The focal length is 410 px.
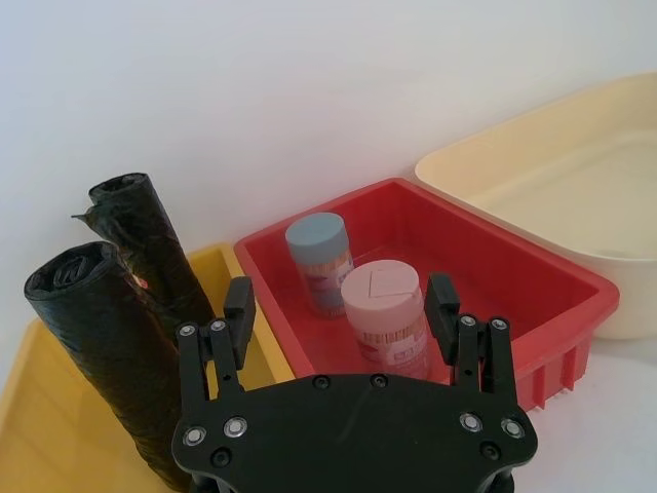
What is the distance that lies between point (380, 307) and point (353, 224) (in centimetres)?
19.8

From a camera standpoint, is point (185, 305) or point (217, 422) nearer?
point (217, 422)

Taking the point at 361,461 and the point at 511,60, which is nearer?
the point at 361,461

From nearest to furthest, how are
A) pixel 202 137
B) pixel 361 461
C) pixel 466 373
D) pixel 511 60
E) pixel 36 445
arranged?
pixel 361 461 → pixel 466 373 → pixel 36 445 → pixel 202 137 → pixel 511 60

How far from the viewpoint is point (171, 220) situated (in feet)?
1.178

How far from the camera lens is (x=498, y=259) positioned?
306mm

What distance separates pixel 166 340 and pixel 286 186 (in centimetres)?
21.3

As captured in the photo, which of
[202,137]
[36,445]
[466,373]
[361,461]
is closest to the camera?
[361,461]

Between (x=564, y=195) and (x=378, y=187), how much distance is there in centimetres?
21.5

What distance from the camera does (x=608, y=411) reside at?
258 millimetres

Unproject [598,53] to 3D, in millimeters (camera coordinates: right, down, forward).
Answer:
(328, -234, 482)

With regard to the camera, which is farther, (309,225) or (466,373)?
(309,225)

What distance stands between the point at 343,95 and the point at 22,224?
11.53 inches

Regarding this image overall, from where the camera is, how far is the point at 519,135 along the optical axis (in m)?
0.456

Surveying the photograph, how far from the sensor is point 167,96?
0.325 meters

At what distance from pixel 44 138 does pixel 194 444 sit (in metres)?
0.293

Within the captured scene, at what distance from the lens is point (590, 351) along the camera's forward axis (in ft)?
0.970

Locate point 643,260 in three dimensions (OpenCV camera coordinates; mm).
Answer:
(186, 7, 235)

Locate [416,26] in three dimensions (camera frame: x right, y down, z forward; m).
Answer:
(0.085, -0.214, 0.386)

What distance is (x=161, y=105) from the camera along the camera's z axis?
1.068ft

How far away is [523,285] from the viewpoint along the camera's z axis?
0.292 meters

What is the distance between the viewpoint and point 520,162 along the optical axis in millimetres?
474

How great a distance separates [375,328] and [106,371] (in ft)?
0.458
